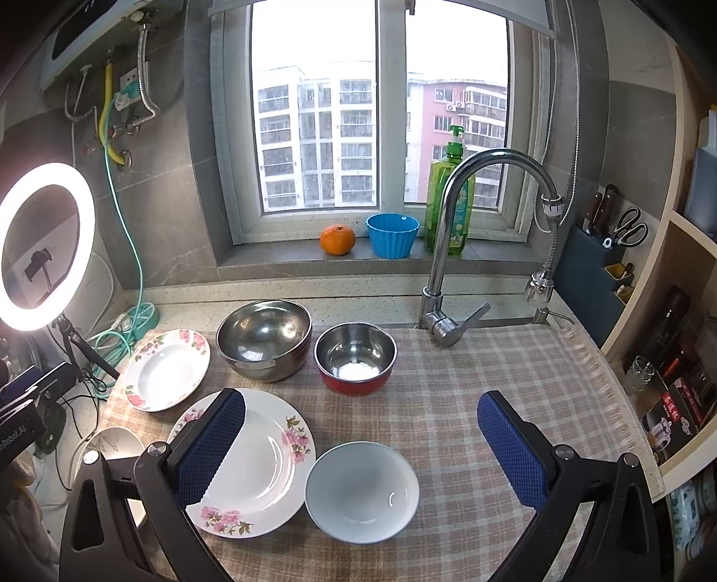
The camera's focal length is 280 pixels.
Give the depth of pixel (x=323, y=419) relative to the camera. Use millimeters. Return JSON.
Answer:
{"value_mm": 340}
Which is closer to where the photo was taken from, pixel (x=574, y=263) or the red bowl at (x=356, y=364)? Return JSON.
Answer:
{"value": "red bowl at (x=356, y=364)"}
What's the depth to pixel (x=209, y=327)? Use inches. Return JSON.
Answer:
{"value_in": 21.0}
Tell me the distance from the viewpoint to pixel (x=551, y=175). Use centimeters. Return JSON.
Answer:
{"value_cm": 49.8}
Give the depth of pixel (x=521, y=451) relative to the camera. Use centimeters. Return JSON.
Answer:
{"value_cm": 7.1}
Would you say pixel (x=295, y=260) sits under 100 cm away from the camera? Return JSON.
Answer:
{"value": true}
